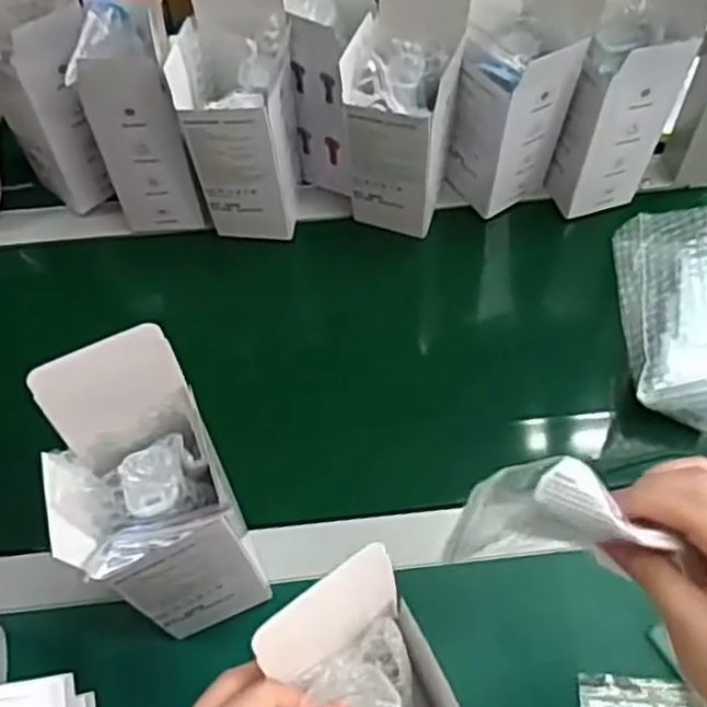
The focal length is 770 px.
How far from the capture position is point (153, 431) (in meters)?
0.44

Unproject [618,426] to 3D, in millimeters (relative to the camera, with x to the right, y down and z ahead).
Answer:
(233, 64, 670)

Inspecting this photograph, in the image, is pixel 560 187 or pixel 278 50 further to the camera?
pixel 560 187

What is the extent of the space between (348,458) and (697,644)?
69.5 cm

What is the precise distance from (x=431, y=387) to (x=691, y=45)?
497 mm

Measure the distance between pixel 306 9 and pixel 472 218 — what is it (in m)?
0.26

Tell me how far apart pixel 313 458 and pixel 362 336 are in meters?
0.18

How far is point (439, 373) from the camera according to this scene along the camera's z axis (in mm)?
946

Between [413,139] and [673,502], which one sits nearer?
[673,502]

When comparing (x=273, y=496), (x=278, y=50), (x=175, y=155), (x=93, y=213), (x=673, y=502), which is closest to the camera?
(x=673, y=502)

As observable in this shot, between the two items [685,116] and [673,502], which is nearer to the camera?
[673,502]

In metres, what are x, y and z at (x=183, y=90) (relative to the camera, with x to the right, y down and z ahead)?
(-0.134, -0.207, 0.609)

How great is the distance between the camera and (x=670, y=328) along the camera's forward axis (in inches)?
24.11

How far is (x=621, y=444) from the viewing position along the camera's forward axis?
0.67 meters

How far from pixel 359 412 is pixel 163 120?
1.521 feet

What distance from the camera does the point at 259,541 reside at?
750mm

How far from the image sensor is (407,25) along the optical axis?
59.3 centimetres

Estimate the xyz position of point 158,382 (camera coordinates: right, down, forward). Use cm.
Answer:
(-10.6, 1.6, 42.2)

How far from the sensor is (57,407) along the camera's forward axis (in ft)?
1.31

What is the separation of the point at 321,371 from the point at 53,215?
13.72 inches

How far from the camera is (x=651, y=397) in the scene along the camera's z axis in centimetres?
57.0

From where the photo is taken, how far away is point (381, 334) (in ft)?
3.00

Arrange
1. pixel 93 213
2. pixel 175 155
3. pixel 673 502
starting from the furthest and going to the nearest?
pixel 93 213 > pixel 175 155 > pixel 673 502
